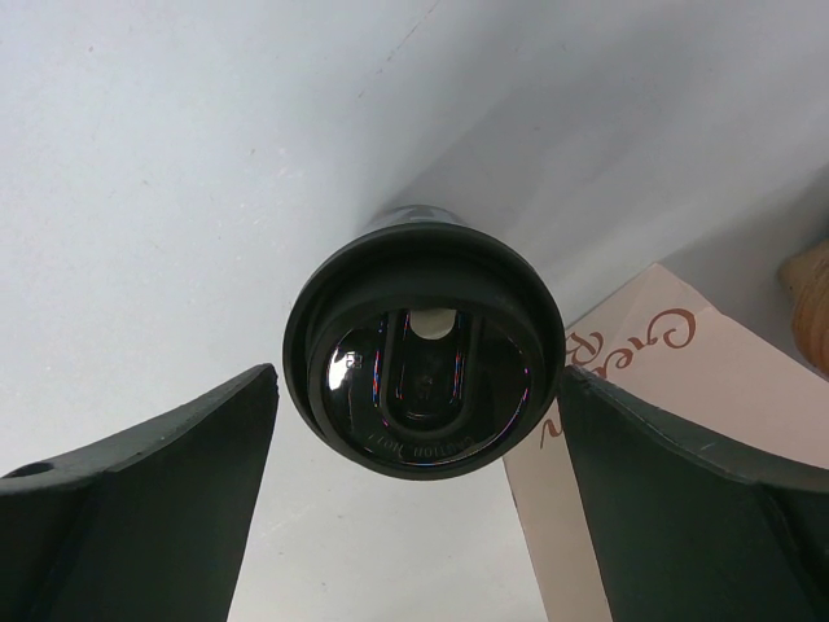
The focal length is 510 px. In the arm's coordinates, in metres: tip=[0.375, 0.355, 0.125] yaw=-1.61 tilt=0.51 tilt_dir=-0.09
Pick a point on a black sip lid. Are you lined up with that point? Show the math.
Black sip lid: at (424, 353)
Spot straight below the gripper: (416, 371)
Offset right in the picture ≈ 0.002 m
Offset up in the picture ≈ 0.008 m
Picture right, in the arm's axes = (cos(yaw), sin(yaw)) = (cos(-1.61), sin(-1.61)) = (-0.039, -0.999)
Picture up, in the arm's axes = (-sin(yaw), cos(yaw)) = (0.999, -0.039)
Move = offset right × picture right + offset up × picture up = 0.002 × (-0.039, -0.999) + 0.008 × (0.999, -0.039) = (0.008, -0.002) m
Goal = tip + move = (0.375, 0.355) + (0.008, -0.002) = (0.383, 0.353) m
Distance to move = √(0.008² + (-0.002)²) = 0.008 m
Lined up (within 0.02 m)? 0.008 < 0.02, so yes
